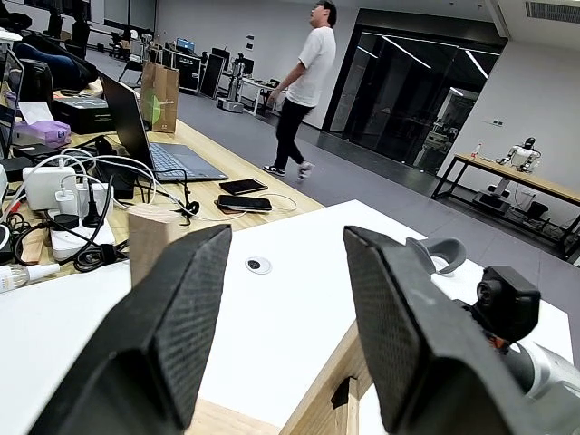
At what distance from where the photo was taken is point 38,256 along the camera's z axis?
1.491 feet

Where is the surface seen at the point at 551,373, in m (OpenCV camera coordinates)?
(0.223, 0.126, 0.230)

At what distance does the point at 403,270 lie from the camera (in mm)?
65

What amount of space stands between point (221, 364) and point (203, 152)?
985mm

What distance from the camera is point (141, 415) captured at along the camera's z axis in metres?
0.053

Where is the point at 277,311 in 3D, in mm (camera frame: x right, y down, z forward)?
(-19, 155, 493)

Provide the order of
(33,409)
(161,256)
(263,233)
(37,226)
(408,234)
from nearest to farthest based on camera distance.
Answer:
(161,256)
(33,409)
(37,226)
(263,233)
(408,234)

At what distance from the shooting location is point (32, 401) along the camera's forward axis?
0.285 m

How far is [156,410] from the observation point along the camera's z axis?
0.056m

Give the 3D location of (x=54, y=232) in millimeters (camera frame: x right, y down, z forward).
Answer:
(-411, 14, 485)

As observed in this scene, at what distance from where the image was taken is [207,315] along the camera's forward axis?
0.074m

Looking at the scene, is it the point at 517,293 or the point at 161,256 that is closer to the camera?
the point at 161,256

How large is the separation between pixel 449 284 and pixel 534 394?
53.2 cm

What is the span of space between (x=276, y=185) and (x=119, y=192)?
1.803ft

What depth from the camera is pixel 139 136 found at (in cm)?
76.0

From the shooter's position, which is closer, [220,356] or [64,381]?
[64,381]

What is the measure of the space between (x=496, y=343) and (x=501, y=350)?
1.7cm

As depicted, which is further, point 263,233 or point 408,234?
point 408,234

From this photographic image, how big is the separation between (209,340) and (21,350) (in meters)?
0.407

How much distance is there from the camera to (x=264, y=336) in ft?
1.437

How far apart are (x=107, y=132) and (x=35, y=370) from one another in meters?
1.016

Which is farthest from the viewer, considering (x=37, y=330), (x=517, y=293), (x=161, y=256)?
(x=37, y=330)

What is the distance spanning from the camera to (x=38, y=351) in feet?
1.086
